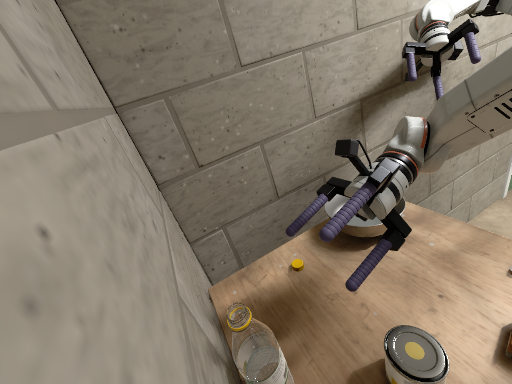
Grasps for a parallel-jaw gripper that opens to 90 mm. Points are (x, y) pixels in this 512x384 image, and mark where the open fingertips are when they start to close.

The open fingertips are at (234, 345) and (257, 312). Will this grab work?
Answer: Yes

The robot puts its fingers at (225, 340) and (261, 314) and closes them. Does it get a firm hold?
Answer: Yes

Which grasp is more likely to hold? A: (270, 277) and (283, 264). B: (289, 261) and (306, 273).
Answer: B

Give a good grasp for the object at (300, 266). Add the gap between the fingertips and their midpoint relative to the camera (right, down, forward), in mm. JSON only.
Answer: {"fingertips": [[287, 269], [308, 264]], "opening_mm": 53, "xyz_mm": [107, 191, 591]}

